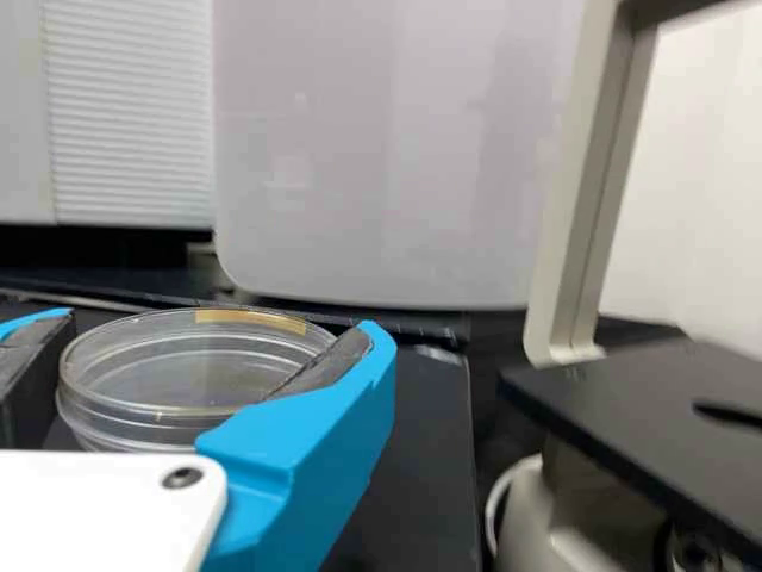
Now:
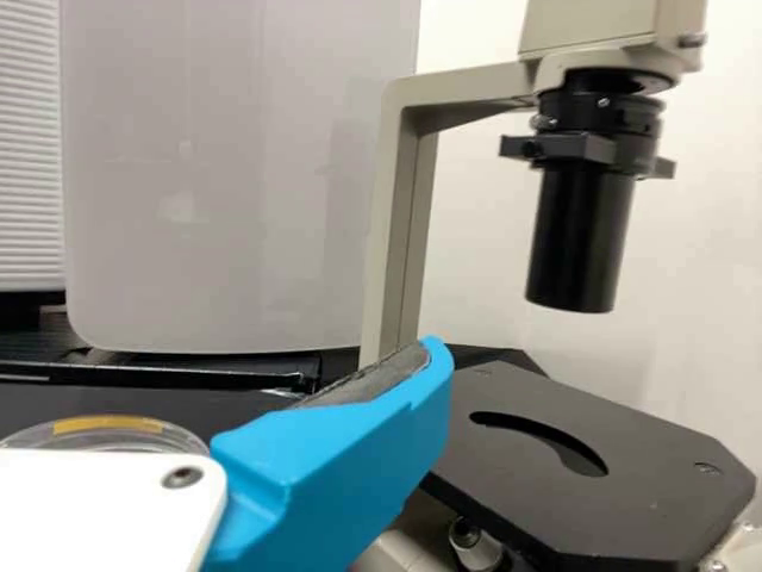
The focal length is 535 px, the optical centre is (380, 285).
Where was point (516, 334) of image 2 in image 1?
[671, 303]
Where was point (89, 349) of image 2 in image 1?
[235, 291]
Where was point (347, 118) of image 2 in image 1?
[526, 30]
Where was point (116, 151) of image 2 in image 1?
[266, 76]
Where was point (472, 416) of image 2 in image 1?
[696, 406]
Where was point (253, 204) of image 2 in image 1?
[408, 137]
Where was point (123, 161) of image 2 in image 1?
[273, 87]
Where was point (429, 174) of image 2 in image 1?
[640, 93]
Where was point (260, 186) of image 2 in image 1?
[417, 116]
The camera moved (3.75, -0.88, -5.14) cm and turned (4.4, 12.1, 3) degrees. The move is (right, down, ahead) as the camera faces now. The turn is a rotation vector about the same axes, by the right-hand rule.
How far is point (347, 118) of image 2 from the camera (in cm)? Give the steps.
Same point in image 1: (526, 30)
Lens distortion: small
Corrected for the turn = (526, 30) rotated by (-4.4, -12.1, -3) degrees = (395, 82)
Shift in x = 395 − 347 = 48 px
Pixels from centre = 395 − 380 = 15 px
Depth = (focal length × move right − pixels from centre × move ahead) ÷ shift = (535 × 3.75 − 15 × (-5.14)) ÷ 48 = (2006.25 − (-77.1)) ÷ 48 = 2083.35 ÷ 48 = 43.4 cm
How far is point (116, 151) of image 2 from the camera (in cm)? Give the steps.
Same point in image 1: (266, 76)
Lens distortion: small
Corrected for the turn = (266, 76) rotated by (-4.4, -12.1, -3) degrees = (135, 118)
Shift in y = 118 − 151 = -33 px
Pixels from centre = 118 − 285 = -167 px
Depth = (focal length × move down − pixels from centre × move ahead) ÷ shift = (535 × (-0.88) − (-167) × (-5.14)) ÷ (-33) = (-470.8 − 858.38) ÷ (-33) = -1329.18 ÷ (-33) = 40.3 cm
